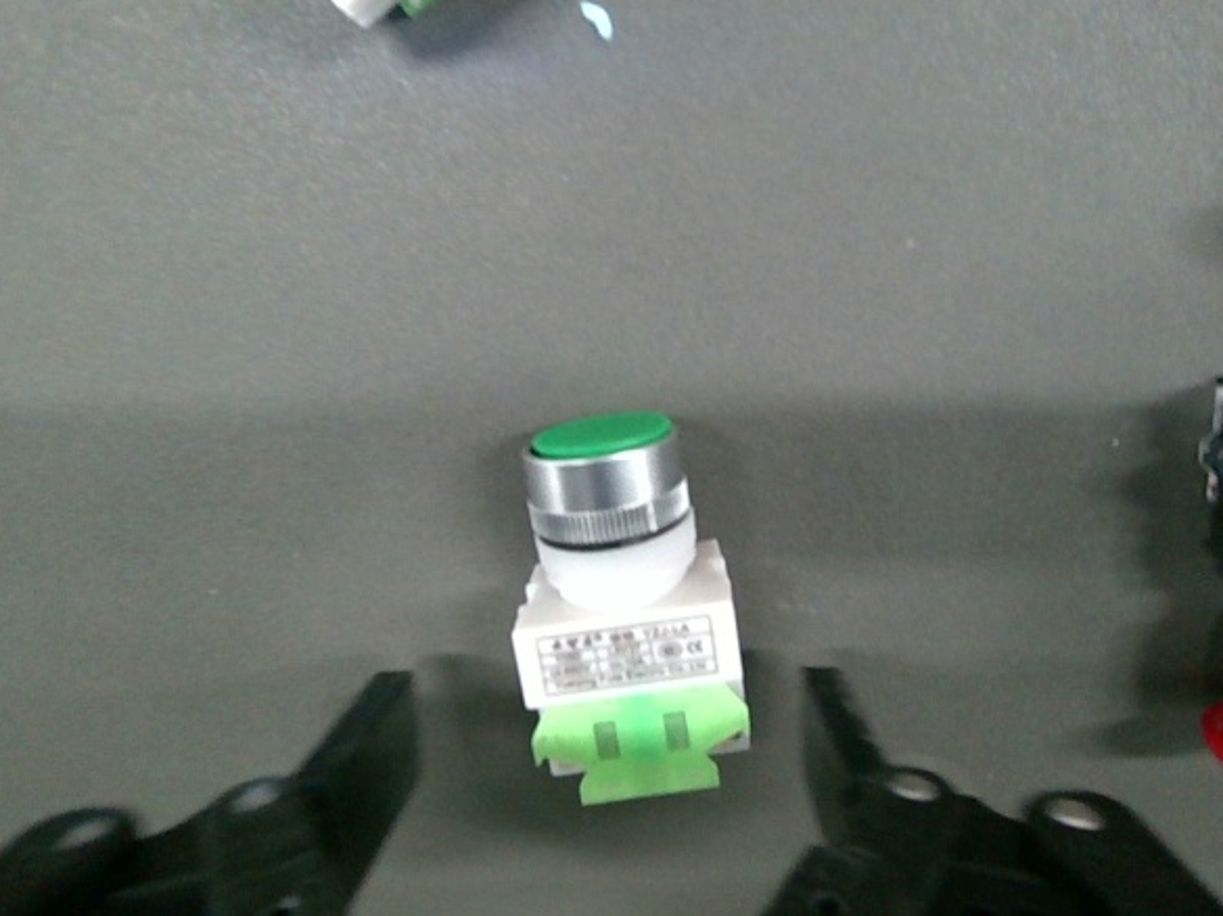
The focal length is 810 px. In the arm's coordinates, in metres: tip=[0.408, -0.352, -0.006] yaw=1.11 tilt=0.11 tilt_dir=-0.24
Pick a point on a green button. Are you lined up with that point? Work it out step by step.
Green button: at (615, 609)
Where the gripper would land: (611, 735)
Offset right in the picture ≈ 0.004 m
Offset up in the picture ≈ 0.038 m
Picture right, in the arm's axes = (cos(yaw), sin(yaw)) = (cos(1.11), sin(1.11)) = (0.445, 0.896)
Picture up, in the arm's axes = (-sin(yaw), cos(yaw)) = (-0.896, 0.445)
Move = offset right · picture right + offset up · picture up = 0.004 · (0.445, 0.896) + 0.038 · (-0.896, 0.445) = (-0.032, 0.020) m
New position = tip + move = (0.408, -0.352) + (-0.032, 0.020) = (0.376, -0.332) m
Length of the move = √((-0.032)² + 0.020²) = 0.038 m
Lined up (within 0.02 m)? 0.038 ≥ 0.02, so no
